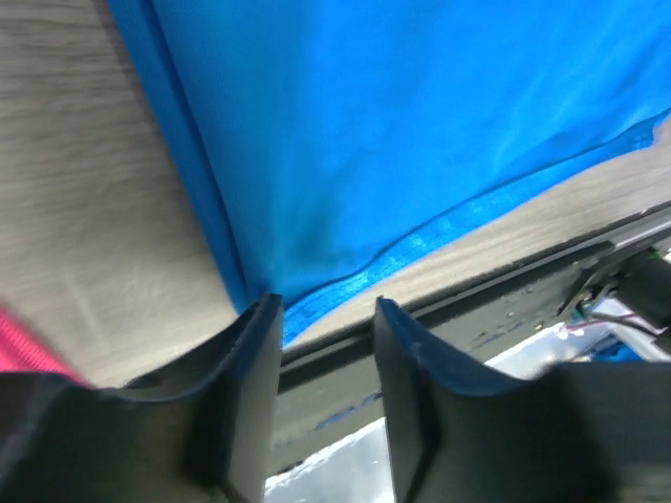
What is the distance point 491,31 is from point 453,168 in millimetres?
52

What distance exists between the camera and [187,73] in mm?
92

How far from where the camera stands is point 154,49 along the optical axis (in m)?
0.086

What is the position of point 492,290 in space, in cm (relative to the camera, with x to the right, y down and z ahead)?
(11.4, 2.7, 30.1)

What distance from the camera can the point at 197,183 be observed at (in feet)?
0.367

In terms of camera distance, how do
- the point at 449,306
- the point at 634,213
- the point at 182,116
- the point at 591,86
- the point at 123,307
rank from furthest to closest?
the point at 634,213
the point at 449,306
the point at 591,86
the point at 123,307
the point at 182,116

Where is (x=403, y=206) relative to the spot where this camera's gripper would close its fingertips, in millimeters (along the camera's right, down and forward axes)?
(30, -37, 18)

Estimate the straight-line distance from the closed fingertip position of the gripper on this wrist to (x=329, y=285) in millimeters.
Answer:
25

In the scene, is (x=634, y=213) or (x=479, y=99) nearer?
(x=479, y=99)

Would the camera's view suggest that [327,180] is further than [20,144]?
Yes

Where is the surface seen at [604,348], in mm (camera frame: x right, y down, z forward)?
(456, 161, 693)

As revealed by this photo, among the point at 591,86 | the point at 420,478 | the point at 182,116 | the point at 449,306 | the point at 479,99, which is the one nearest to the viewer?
the point at 420,478

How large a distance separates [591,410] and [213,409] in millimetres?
51

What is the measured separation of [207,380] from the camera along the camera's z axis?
0.239ft

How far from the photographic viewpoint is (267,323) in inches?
4.51

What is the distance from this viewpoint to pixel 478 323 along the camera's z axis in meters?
0.316

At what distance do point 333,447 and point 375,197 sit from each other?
239 mm

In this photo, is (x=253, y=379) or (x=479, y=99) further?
(x=479, y=99)

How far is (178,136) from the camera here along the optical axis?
101 mm

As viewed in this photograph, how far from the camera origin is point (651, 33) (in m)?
0.179

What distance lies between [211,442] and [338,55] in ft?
0.314

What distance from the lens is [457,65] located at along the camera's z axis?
0.435ft

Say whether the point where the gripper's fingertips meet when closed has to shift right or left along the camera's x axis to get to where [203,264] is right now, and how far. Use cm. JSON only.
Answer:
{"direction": "left", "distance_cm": 3.9}

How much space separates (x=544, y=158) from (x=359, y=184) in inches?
4.53

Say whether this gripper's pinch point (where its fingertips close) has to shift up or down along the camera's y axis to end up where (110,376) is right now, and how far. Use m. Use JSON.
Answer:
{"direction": "down", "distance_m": 0.025}

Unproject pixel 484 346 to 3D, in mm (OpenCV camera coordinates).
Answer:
(131, 82, 362)

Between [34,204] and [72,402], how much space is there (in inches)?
3.09
